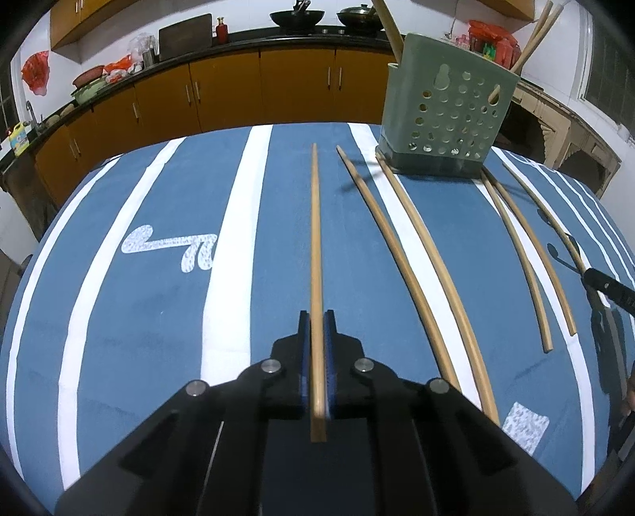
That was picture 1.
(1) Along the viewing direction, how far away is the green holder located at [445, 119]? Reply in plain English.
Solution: Measured from the camera, the green holder located at [445, 119] is 18 centimeters away.
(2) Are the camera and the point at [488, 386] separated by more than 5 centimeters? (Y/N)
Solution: Y
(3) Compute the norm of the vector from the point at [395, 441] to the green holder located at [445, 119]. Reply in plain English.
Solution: The estimated distance from the green holder located at [445, 119] to the point at [395, 441] is 25 centimeters.
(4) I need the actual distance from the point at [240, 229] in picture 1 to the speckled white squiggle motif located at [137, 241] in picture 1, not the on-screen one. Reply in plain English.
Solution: The actual distance between the point at [240, 229] in picture 1 and the speckled white squiggle motif located at [137, 241] in picture 1 is close to 10 centimeters.
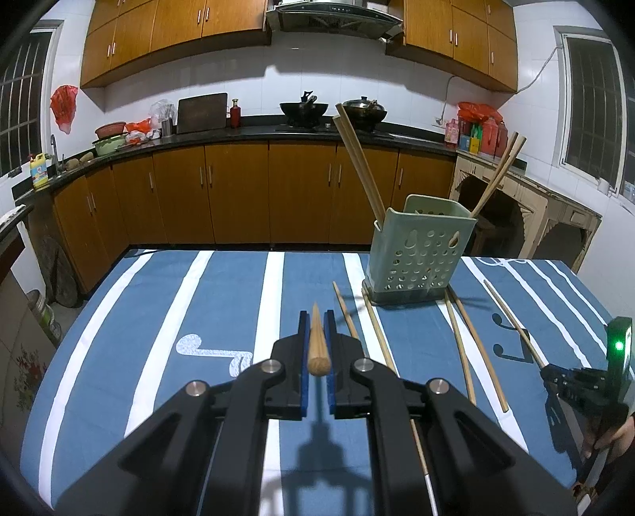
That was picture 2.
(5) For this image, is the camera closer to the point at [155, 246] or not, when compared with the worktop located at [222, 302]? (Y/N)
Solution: N
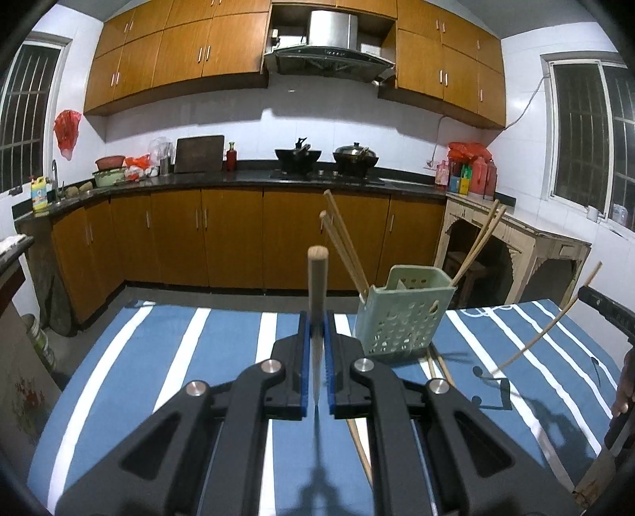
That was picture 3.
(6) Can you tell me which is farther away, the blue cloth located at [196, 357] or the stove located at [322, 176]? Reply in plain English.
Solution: Of the blue cloth located at [196, 357] and the stove located at [322, 176], the more remote from the camera is the stove.
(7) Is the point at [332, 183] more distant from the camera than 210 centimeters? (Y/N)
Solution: N
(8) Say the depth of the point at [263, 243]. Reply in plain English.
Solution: The depth of the point at [263, 243] is 148 centimeters.
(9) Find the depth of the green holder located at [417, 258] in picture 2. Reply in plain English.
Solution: The depth of the green holder located at [417, 258] in picture 2 is 30 centimeters.
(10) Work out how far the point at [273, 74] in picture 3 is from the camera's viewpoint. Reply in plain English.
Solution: The depth at the point at [273, 74] in picture 3 is 151 centimeters.
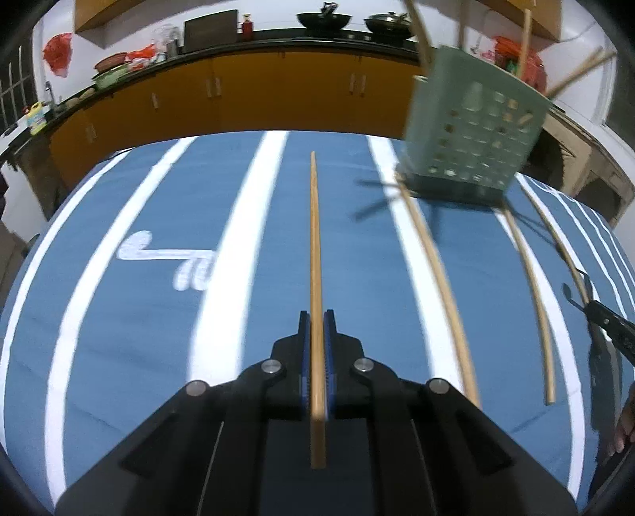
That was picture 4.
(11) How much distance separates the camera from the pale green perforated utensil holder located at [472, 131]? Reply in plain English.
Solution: In this image, the depth of the pale green perforated utensil holder located at [472, 131] is roughly 15 centimeters.
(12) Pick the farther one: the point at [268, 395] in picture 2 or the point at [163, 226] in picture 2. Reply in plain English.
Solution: Comparing how far the point at [268, 395] in picture 2 and the point at [163, 226] in picture 2 are from the camera, the farther is the point at [163, 226] in picture 2.
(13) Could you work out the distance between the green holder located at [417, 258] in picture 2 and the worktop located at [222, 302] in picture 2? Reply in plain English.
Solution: The 3D distance between the green holder located at [417, 258] in picture 2 and the worktop located at [222, 302] in picture 2 comes to 27 centimeters.
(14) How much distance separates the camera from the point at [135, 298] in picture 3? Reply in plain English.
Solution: The z-distance from the camera to the point at [135, 298] in picture 3 is 139 centimeters.
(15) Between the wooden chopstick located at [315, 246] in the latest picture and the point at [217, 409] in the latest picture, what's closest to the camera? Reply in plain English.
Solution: Between the wooden chopstick located at [315, 246] in the latest picture and the point at [217, 409] in the latest picture, the one more in the foreground is the point at [217, 409] in the latest picture.
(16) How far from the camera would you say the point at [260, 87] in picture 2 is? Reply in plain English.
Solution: The point at [260, 87] in picture 2 sits 149 centimeters from the camera.
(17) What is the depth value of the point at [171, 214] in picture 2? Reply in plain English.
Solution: Judging by eye, the point at [171, 214] in picture 2 is 141 centimeters from the camera.
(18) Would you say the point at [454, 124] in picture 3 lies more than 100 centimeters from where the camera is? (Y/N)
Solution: Y
